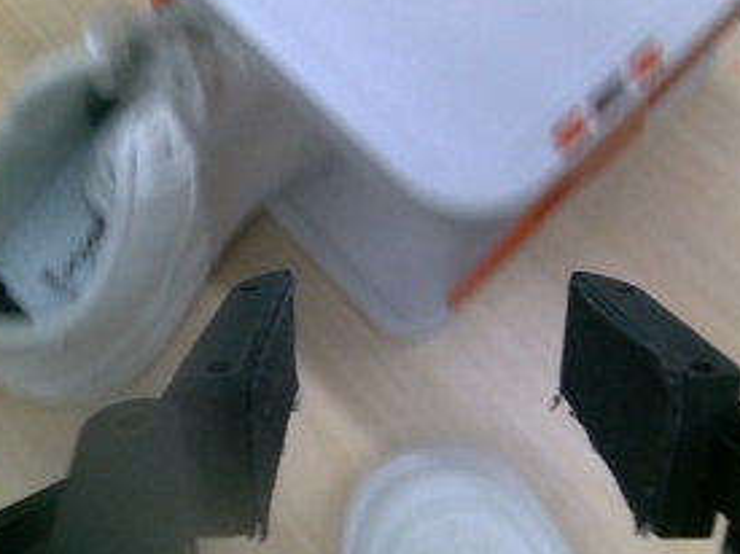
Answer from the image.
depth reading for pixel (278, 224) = 30.6 centimeters
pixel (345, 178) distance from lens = 30.8 centimeters
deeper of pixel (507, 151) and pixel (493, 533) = Pixel (493, 533)
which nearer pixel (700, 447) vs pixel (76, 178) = Pixel (700, 447)
